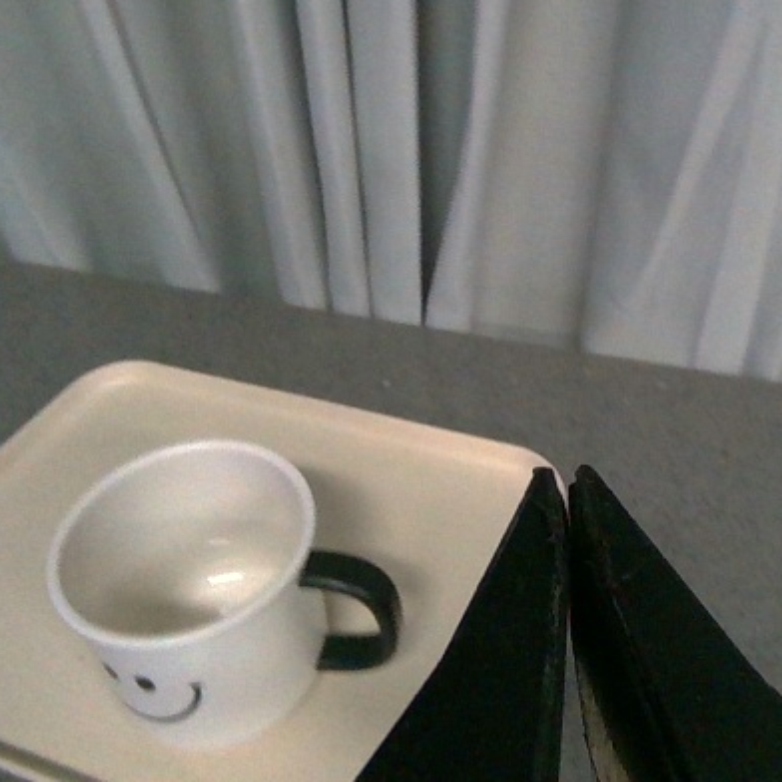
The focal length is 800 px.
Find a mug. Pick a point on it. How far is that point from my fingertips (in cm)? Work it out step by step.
Where the fingertips would meet: at (563, 491), depth ≈ 10.0 cm
Mug: at (174, 601), depth ≈ 36.7 cm
Forward = object depth - fingertip depth = 36.7 - 10.0 = 26.7 cm
Right of the fingertips ≈ -16.0 cm
Down from the fingertips ≈ 11.2 cm
Distance = sqrt(forward^2 + right^2 + down^2) = sqrt(26.7^2 + (-16.0)^2 + 11.2^2) = 33.1 cm
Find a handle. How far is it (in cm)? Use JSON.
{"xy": [344, 573], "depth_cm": 30.1}
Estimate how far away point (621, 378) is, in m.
0.525
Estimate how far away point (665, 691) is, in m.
0.064
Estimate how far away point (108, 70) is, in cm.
50.1
